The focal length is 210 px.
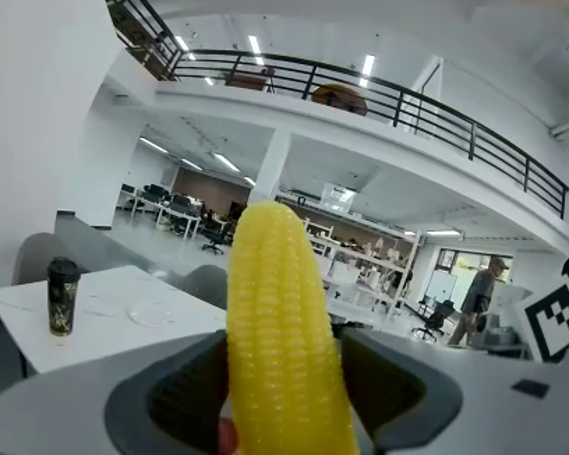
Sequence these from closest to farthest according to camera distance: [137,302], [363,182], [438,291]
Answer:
[137,302]
[363,182]
[438,291]

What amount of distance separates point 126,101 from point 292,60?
322.2 centimetres

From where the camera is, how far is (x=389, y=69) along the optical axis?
421.1 centimetres

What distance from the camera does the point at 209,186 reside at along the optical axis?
20.975ft

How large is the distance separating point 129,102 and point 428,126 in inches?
210.56

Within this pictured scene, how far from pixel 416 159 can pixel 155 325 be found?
9.603 feet

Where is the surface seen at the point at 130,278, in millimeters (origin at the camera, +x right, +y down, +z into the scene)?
(-698, 232, 813)

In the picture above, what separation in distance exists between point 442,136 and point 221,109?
11.180 feet

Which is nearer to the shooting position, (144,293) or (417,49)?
(144,293)

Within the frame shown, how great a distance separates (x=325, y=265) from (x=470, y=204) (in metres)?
2.208

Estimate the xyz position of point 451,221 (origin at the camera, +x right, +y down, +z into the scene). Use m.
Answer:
(3.625, -0.136, 3.890)

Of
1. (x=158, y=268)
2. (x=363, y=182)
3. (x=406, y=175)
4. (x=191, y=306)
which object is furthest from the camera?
(x=363, y=182)

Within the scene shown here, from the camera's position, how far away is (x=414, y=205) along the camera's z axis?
166.91 inches

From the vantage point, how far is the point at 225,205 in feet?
20.637

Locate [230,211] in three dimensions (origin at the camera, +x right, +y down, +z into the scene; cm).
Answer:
(-162.8, -48.7, 623.7)

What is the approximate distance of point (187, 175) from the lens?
6.464m

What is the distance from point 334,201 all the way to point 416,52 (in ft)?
13.822

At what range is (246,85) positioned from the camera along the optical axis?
3.015 m

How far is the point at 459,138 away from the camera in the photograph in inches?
102.55

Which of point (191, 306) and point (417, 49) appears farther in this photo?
point (417, 49)

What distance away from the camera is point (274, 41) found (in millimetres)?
4685

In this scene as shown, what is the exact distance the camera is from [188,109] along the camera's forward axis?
2781 millimetres

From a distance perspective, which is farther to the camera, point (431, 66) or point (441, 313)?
point (441, 313)
